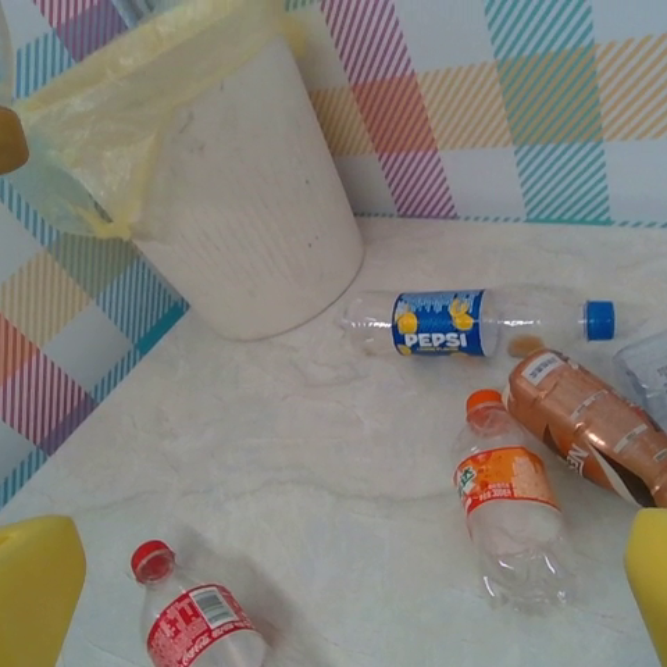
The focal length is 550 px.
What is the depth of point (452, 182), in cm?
62.6
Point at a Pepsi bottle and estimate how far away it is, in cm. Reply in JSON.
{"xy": [462, 323], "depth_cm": 44.0}
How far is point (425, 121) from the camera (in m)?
0.59
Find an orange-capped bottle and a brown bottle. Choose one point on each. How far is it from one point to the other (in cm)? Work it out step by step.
Orange-capped bottle: at (503, 487), depth ≈ 32.6 cm
Brown bottle: at (600, 438), depth ≈ 32.6 cm
Gap in the image plane ≈ 6.5 cm
Depth gap = 32.6 - 32.6 = 0.0 cm
Distance = sqrt(gap in the image plane^2 + depth gap^2) = sqrt(6.5^2 + 0.0^2) = 6.5 cm
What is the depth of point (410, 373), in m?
0.50
